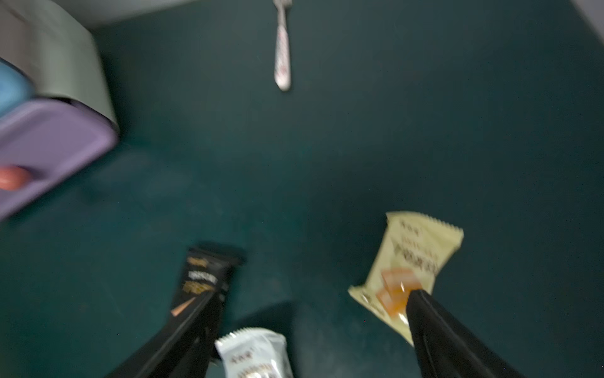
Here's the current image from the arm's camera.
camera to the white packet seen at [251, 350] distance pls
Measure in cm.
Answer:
Approximately 16.1 centimetres.
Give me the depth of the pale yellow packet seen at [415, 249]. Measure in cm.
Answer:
Approximately 17.2 centimetres.
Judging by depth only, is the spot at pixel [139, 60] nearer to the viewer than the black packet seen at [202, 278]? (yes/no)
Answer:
No.
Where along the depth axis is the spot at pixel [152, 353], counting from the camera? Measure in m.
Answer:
Approximately 0.061 metres.
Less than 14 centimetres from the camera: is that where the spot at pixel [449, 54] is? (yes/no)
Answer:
No.
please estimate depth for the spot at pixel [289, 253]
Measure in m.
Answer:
Approximately 0.196 metres.
